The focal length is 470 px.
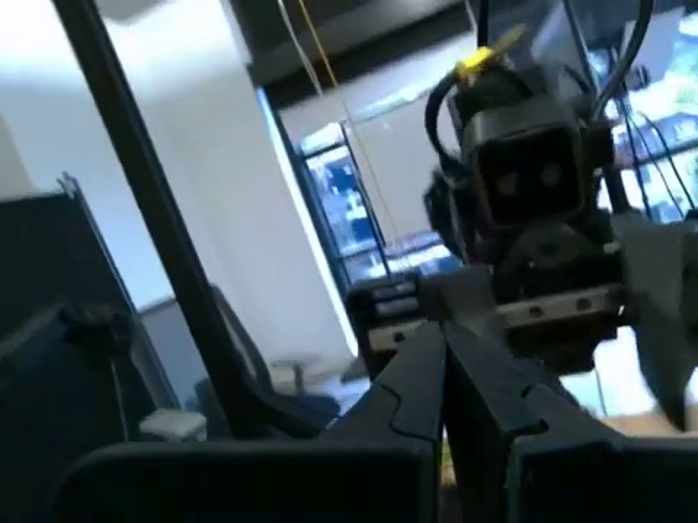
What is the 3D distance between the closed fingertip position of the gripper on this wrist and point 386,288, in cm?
10.2

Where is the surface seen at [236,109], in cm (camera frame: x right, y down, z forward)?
(-82.5, -113.2, 361.0)

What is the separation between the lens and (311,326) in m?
3.739

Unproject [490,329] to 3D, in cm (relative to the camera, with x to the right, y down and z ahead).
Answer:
(5.7, 2.7, 18.4)

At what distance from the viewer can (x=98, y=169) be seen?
282.9cm

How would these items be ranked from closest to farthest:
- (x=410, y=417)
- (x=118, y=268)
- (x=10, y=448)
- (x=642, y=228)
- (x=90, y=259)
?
(x=410, y=417)
(x=642, y=228)
(x=10, y=448)
(x=90, y=259)
(x=118, y=268)

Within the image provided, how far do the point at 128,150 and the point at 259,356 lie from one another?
1.601 m

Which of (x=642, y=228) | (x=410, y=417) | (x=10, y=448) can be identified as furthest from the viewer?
(x=10, y=448)

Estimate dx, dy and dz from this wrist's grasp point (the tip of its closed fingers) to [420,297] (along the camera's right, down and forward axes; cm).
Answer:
(0.8, -0.3, 9.2)

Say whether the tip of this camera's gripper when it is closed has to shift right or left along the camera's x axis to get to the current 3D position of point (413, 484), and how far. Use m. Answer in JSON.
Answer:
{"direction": "left", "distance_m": 0.018}

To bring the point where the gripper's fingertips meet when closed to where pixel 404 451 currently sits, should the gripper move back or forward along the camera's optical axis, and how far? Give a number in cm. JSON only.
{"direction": "back", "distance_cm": 7.2}

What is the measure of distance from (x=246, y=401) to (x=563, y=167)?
1.744 feet

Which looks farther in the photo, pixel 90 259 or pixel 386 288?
pixel 90 259

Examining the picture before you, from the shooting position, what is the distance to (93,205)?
8.935 feet

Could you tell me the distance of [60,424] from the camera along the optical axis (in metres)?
2.113

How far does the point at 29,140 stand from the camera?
255.3 cm

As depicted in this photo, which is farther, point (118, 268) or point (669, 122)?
point (669, 122)

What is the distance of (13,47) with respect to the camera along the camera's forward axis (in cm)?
263.8

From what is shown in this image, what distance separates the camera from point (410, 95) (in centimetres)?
338.3

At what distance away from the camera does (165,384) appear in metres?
1.981

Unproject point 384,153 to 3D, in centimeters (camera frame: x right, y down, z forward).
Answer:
(26.9, -79.4, 344.7)

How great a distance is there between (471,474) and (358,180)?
357.3 centimetres

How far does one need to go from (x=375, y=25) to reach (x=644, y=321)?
141.97 inches

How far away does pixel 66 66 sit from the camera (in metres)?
2.867

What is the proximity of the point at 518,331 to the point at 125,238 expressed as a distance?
9.683ft

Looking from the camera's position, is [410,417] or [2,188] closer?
[410,417]

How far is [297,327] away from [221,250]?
32.13 inches
